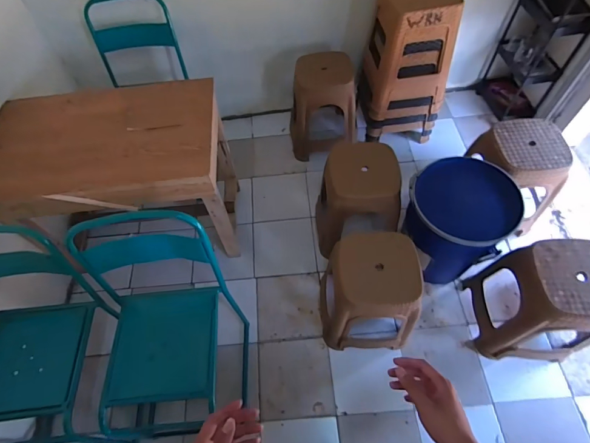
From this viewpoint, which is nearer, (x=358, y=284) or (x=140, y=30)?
(x=358, y=284)

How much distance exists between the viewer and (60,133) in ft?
4.301

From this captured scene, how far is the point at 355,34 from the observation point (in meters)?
1.891

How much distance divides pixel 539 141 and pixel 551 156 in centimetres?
7.7

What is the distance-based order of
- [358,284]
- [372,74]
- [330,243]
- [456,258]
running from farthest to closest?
[372,74] → [330,243] → [456,258] → [358,284]

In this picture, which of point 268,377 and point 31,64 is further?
point 31,64

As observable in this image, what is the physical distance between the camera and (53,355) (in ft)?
3.793

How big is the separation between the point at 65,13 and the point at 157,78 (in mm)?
499

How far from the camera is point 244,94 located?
7.202ft

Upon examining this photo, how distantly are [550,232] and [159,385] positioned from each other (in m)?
1.789

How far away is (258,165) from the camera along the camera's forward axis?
6.767 feet

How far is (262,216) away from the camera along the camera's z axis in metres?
1.871

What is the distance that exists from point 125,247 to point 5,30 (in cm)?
121.8

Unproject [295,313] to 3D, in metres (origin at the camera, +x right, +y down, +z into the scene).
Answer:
(-0.001, 0.410, 1.583)

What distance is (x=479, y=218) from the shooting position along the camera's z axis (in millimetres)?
1257

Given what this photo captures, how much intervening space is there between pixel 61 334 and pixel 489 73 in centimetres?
246.9

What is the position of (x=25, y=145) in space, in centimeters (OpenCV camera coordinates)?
(-97.9, -27.5, 125.4)

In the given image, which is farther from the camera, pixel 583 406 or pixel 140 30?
pixel 140 30

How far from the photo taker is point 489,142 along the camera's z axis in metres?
1.463

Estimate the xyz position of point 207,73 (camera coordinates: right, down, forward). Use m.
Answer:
(-0.533, -0.893, 2.133)

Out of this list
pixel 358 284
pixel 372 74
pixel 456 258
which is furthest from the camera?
pixel 372 74

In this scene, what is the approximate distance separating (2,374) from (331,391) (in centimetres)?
112.3

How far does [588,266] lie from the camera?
1176mm
